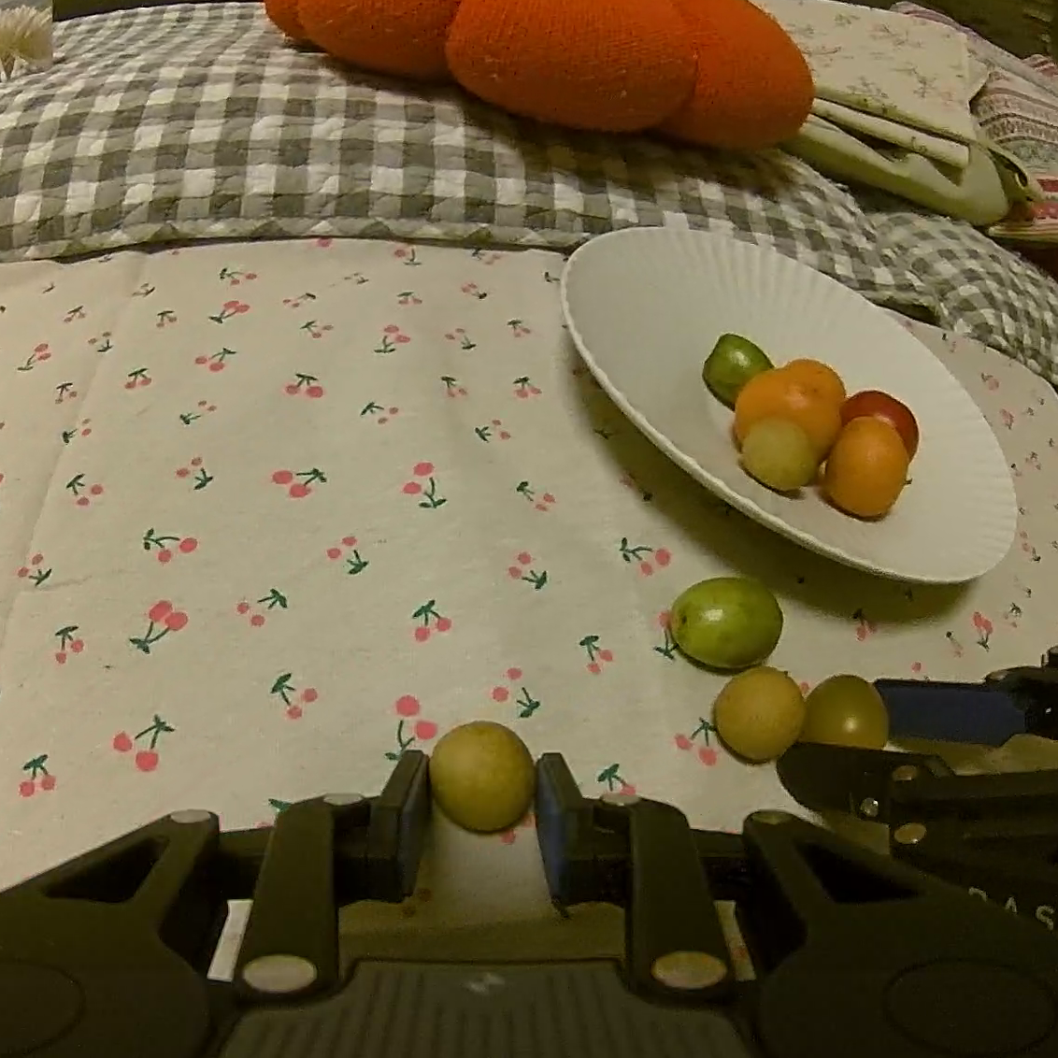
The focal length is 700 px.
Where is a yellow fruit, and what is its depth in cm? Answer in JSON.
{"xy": [481, 774], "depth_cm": 14.6}
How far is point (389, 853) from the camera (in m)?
0.104
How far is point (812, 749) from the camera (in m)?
0.176
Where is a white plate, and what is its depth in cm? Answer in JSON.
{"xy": [680, 286], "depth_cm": 29.2}
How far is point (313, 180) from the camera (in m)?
0.285
